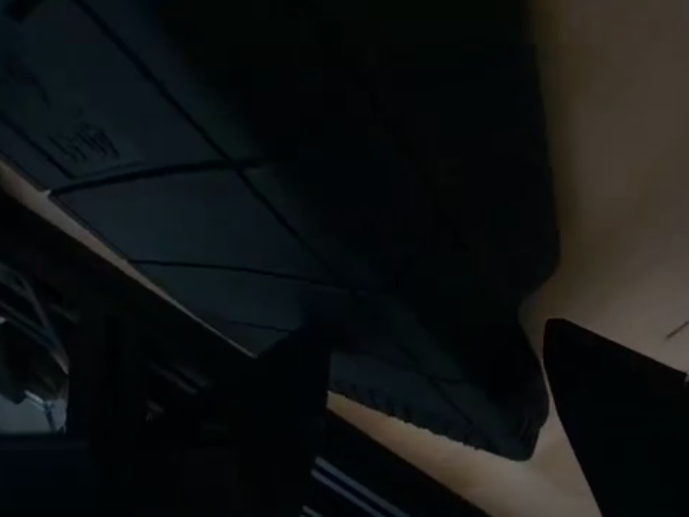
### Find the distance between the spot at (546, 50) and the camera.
80 mm

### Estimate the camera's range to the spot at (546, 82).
83 mm

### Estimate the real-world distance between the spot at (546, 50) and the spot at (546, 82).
6 mm

